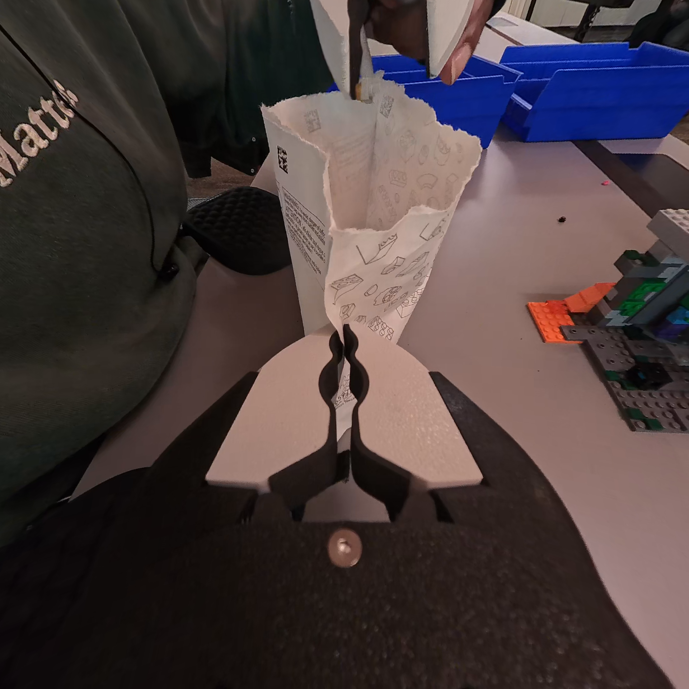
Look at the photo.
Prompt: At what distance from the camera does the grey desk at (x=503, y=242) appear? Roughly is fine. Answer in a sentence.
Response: The grey desk at (x=503, y=242) has a depth from the camera of 35 centimeters.

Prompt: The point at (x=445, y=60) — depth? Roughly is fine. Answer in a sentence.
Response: The point at (x=445, y=60) lies at roughly 12 centimeters from the camera.

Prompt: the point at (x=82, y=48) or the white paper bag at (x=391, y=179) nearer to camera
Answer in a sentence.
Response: Between the point at (x=82, y=48) and the white paper bag at (x=391, y=179), the one more in the foreground is the white paper bag at (x=391, y=179).

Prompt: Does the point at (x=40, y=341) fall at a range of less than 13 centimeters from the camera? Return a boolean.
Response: False

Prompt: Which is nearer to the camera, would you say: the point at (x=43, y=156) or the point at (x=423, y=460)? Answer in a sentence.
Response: Looking at the point at (x=43, y=156) and the point at (x=423, y=460), what sits nearer the lens is the point at (x=423, y=460).

